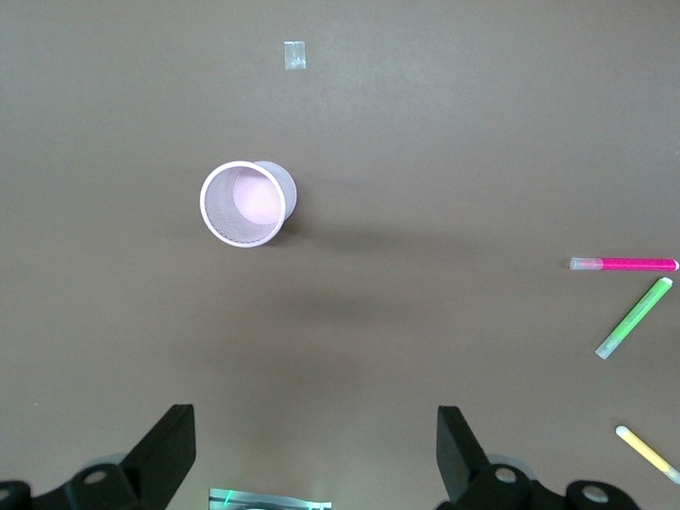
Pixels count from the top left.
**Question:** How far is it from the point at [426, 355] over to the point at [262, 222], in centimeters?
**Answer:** 28.7

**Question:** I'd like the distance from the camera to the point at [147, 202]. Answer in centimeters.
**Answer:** 53.2

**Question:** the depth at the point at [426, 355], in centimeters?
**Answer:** 57.2

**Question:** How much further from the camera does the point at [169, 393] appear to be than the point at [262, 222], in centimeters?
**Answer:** 8.9

